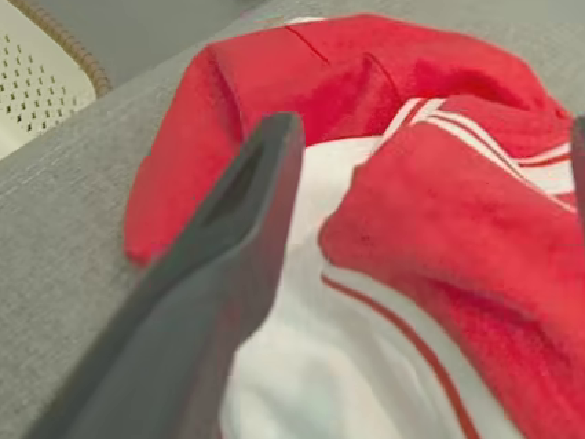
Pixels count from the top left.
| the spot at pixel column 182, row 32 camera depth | 73.6 cm. |
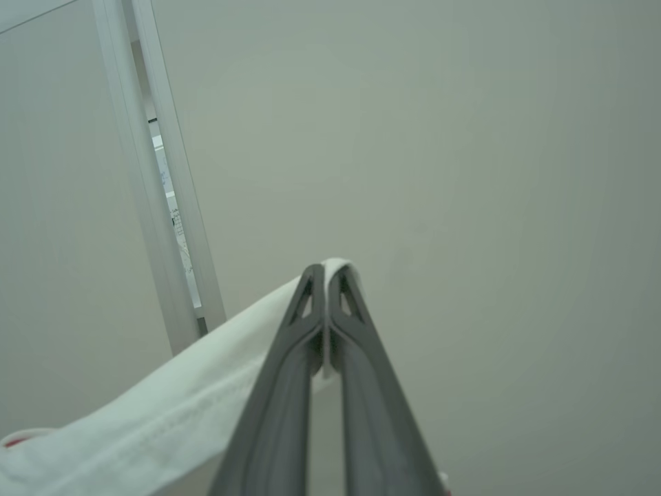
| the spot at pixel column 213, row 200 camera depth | 46.9 cm. |
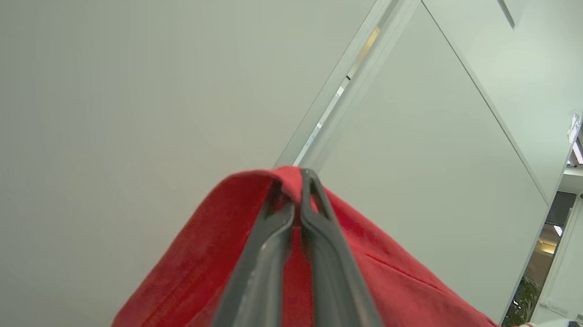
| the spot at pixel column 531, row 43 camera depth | 75.3 cm. |
